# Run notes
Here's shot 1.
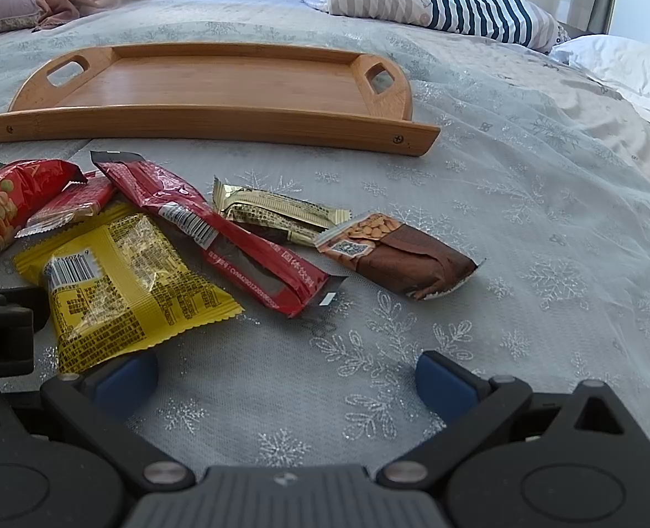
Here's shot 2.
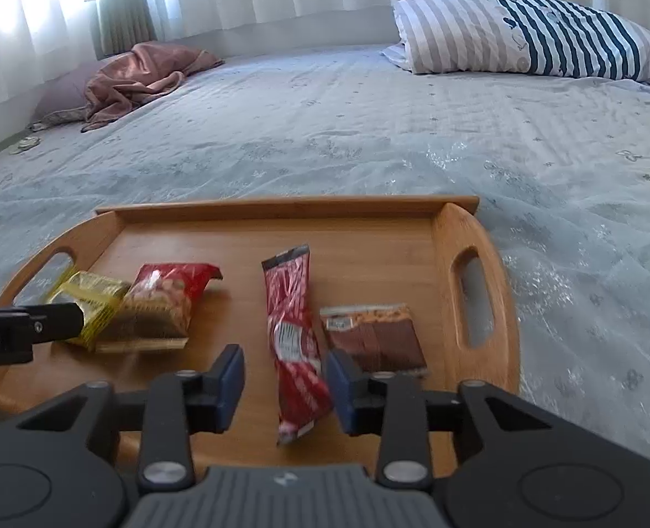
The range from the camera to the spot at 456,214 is 30.2 centimetres.
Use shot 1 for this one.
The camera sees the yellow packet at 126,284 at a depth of 14.6 centimetres.
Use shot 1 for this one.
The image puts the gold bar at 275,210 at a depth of 20.4 centimetres.
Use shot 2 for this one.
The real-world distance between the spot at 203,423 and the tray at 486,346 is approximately 15.4 centimetres.
